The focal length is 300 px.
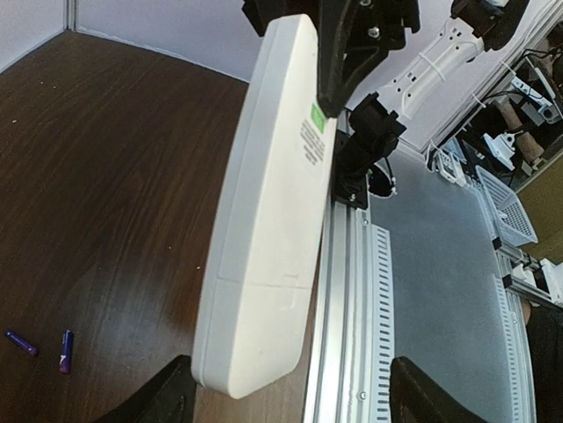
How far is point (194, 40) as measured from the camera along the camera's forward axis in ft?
1.847

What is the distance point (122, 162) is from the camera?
0.367m

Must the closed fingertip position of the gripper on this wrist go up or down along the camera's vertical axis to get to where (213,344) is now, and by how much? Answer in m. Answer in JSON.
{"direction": "up", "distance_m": 0.020}

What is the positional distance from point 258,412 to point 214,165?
33.9 centimetres

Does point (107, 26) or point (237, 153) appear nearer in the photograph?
point (237, 153)

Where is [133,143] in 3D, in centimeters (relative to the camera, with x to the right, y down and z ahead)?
(-23.3, -11.5, 39.2)

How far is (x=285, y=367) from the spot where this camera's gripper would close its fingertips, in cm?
0.6

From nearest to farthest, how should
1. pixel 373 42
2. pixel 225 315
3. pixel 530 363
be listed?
pixel 225 315, pixel 373 42, pixel 530 363

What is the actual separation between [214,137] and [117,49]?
1.142 ft

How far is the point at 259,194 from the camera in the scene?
0.256 ft

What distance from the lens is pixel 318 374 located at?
12.50 inches

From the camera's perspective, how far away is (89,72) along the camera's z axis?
17.09 inches

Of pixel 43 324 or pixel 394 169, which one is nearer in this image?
pixel 43 324

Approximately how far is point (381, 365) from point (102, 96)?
61.1 centimetres

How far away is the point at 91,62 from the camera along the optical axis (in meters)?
0.452

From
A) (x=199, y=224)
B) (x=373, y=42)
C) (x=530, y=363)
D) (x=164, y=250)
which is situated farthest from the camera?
(x=530, y=363)

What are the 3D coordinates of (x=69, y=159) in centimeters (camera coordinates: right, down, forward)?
(-31.0, -8.6, 33.3)

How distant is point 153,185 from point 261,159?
0.339m

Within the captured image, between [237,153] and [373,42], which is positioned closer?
[237,153]

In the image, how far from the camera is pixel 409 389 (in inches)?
2.89

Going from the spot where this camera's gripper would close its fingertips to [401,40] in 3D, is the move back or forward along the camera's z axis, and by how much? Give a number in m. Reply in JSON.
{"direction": "forward", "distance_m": 0.052}

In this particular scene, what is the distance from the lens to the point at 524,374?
0.448 m

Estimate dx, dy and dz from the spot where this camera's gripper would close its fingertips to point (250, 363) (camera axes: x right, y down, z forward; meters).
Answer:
(-0.012, -0.012, -0.015)

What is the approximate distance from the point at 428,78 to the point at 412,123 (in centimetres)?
30.5

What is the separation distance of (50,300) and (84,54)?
52.1cm

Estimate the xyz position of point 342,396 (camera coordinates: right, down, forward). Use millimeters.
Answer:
(65, 212, 312)

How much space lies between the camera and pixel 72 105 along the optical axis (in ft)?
1.248
